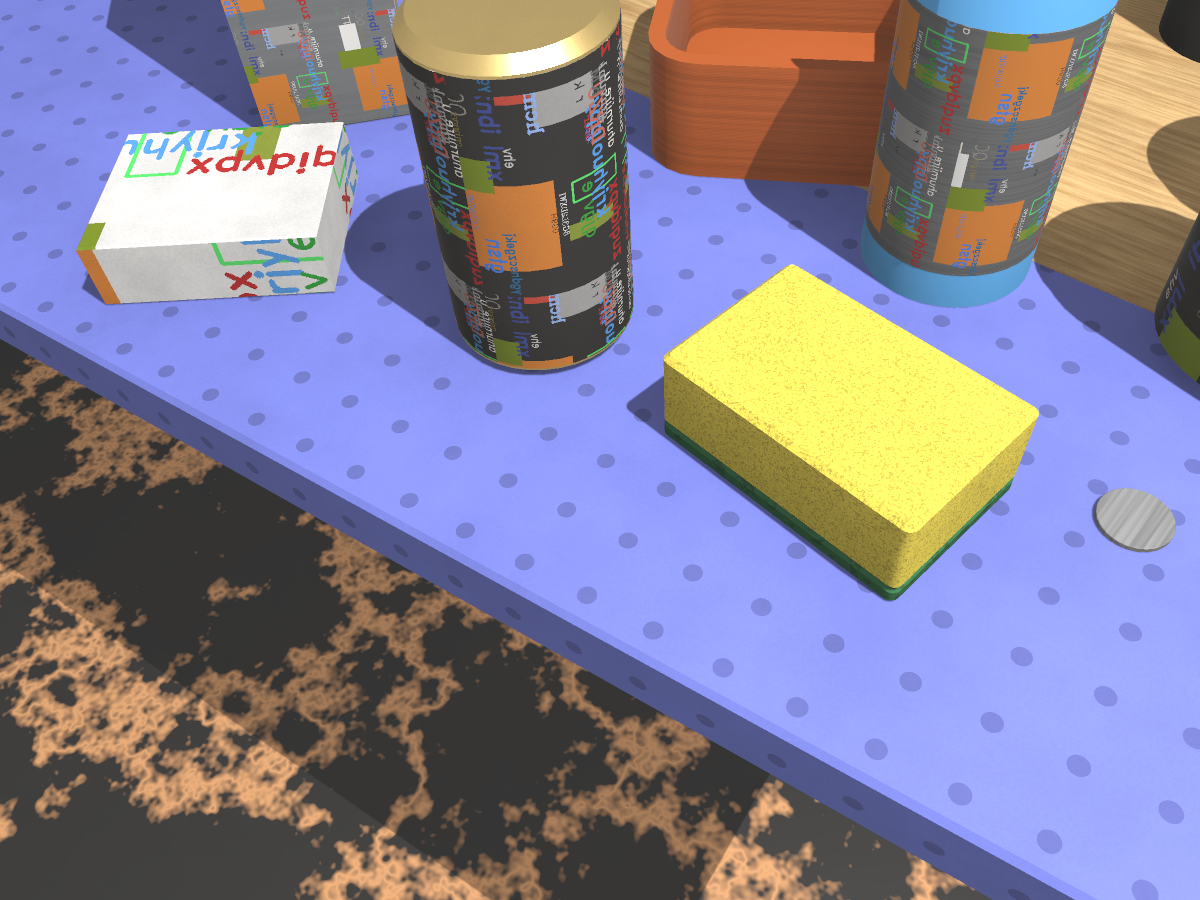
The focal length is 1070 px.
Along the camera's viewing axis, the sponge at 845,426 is 12.1 inches out.
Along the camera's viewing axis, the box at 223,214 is 15.8 inches out.
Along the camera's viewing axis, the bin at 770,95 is 16.2 inches out.
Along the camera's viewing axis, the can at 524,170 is 12.2 inches out.
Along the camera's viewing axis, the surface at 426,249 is 16.8 inches out.
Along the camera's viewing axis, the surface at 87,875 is 36.5 inches out.
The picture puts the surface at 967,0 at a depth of 12.0 inches.
